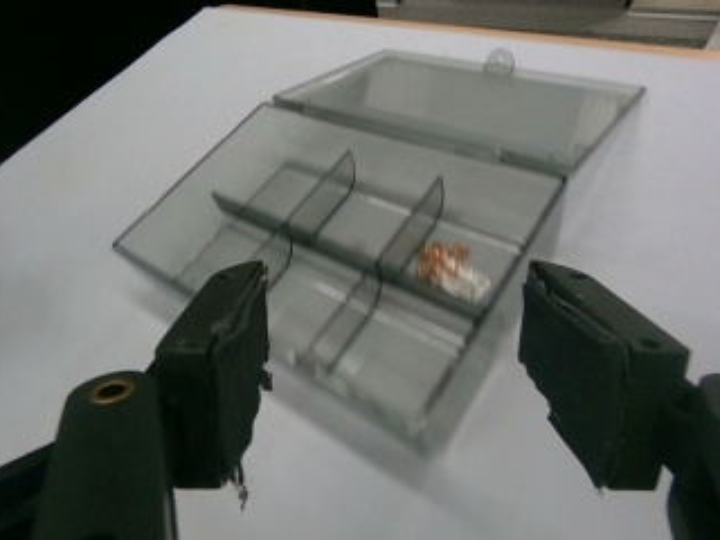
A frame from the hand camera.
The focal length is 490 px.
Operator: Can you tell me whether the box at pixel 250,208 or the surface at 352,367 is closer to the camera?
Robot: the surface at 352,367
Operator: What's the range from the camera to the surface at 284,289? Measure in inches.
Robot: approximately 10.1 inches
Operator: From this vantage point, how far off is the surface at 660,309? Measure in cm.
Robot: approximately 20.7 centimetres
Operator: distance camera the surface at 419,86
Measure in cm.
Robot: approximately 33.5 centimetres
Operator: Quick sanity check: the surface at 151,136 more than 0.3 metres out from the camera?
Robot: yes
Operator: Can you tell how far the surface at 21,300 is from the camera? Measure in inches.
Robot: approximately 12.1 inches
